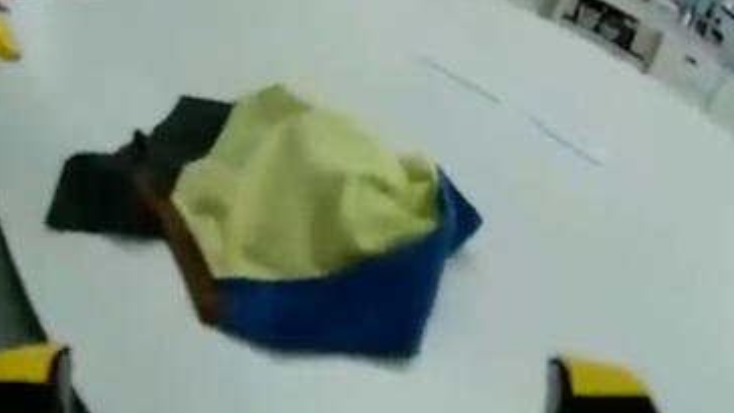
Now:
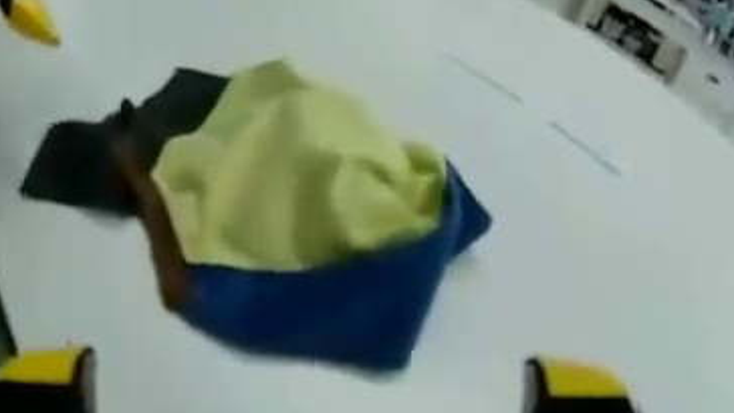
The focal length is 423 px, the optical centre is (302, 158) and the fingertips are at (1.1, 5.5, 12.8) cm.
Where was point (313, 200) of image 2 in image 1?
[324, 214]
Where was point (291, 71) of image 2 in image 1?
[290, 94]
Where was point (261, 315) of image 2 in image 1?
[287, 320]
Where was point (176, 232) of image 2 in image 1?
[202, 252]
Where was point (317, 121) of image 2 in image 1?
[321, 142]
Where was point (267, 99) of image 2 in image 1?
[272, 124]
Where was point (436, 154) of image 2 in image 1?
[429, 164]
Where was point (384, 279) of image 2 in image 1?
[392, 279]
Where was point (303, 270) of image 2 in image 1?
[319, 277]
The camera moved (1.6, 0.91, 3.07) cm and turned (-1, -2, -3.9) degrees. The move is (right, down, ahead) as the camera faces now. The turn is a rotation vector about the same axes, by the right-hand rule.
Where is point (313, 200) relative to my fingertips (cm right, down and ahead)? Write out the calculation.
Same point in image 1: (324, 214)
Lens distortion: small
With the camera's turn undone = (324, 214) rotated by (1, 2, 3.9) degrees = (335, 208)
Parallax in x = 335 − 313 = 22 px
Pixels from centre = 335 − 302 = 33 px
Depth = (focal length × move right − pixels from centre × move ahead) / parallax = (423 × 1.6 − 33 × 3.07) / 22 = (676.8 − 101.31) / 22 = 575.49 / 22 = 26.2 cm
Right of the camera = (x − centre x) × depth / focal length = (313 − 302) × 26.2 / 423 = 0.7 cm
Down from the camera = (y − centre y) × depth / focal length = (200 − 158) × 26.2 / 423 = 2.6 cm
From the fingertips = (right, down, depth) − fingertips = (0.7, 2.6, 26.2) − (1.1, 5.5, 12.8) = (-0.4, -2.9, 13.4) cm
Between the fingers? no
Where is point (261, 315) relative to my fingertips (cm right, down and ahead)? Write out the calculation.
Same point in image 1: (287, 320)
Lens distortion: small
With the camera's turn undone = (287, 320) rotated by (1, 2, 3.9) degrees = (291, 311)
Parallax in x = 291 − 261 = 30 px
Pixels from centre = 291 − 302 = -11 px
Depth = (focal length × move right − pixels from centre × move ahead) / parallax = (423 × 1.6 − (-11) × 3.07) / 30 = (676.8 − (-33.77)) / 30 = 710.57 / 30 = 23.7 cm
Right of the camera ≈ -2.4 cm
Down from the camera ≈ 9.2 cm
From the fingertips = (right, down, depth) − fingertips = (-2.4, 9.2, 23.7) − (1.1, 5.5, 12.8) = (-3.5, 3.7, 10.9) cm
Between the fingers? no
